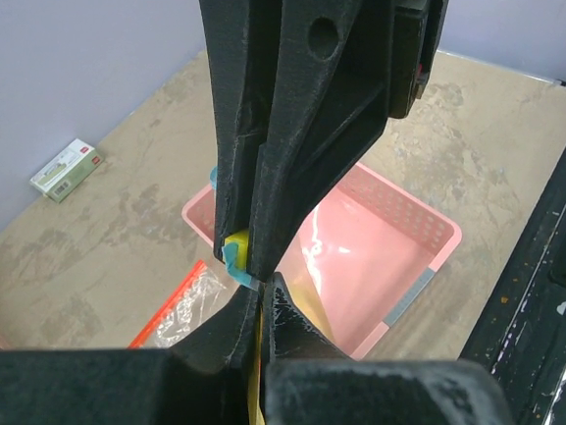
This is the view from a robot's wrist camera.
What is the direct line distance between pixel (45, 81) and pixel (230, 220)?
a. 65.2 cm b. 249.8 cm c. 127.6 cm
a
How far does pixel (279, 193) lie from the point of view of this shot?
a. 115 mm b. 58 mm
a
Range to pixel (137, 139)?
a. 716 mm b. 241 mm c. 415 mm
a
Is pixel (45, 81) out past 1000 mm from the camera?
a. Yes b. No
b
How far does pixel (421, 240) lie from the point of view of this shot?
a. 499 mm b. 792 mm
a
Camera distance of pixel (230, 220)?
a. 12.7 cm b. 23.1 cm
a
